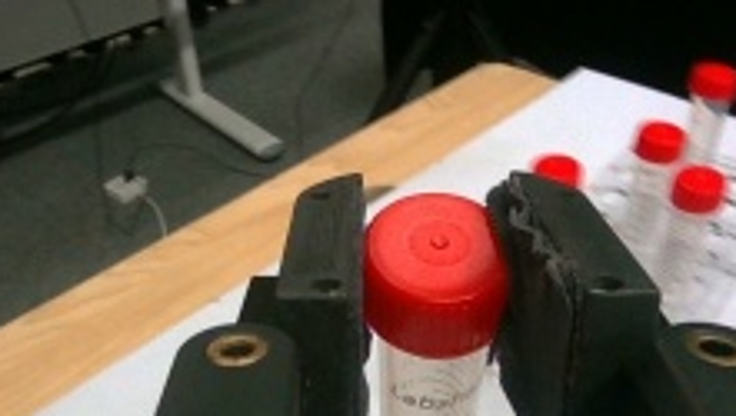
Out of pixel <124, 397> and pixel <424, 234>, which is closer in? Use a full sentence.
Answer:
Pixel <124, 397> and pixel <424, 234> differ in depth, and the closer of them is pixel <424, 234>.
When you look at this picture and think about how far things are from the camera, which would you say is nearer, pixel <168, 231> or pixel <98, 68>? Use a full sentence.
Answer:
Depth-wise, of pixel <168, 231> and pixel <98, 68>, the nearer is pixel <168, 231>.
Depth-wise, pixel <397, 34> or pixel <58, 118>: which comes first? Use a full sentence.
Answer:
In the depth comparison of pixel <397, 34> and pixel <58, 118>, the closer one is pixel <397, 34>.
